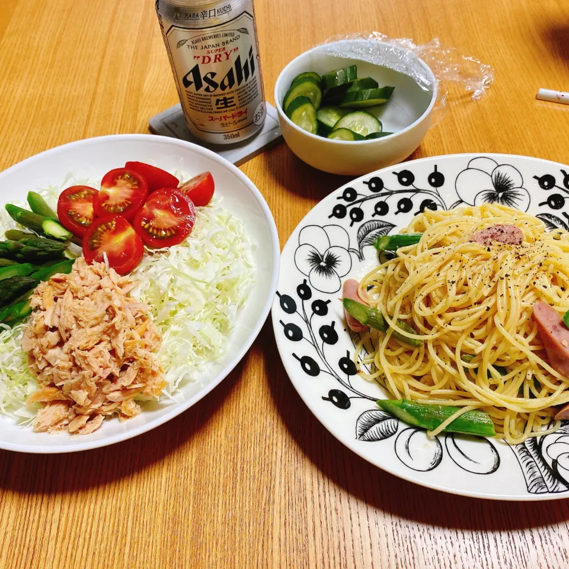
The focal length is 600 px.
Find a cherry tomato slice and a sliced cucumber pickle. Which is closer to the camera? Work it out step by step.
Cherry tomato slice: pixel (165, 218), depth ≈ 40.6 cm
Sliced cucumber pickle: pixel (365, 98), depth ≈ 47.3 cm
Depths: 40.6 < 47.3
Closer: cherry tomato slice
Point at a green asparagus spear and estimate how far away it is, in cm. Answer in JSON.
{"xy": [439, 415], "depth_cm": 34.8}
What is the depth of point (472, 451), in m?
0.337
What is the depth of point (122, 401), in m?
0.347
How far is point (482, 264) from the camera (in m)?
0.380
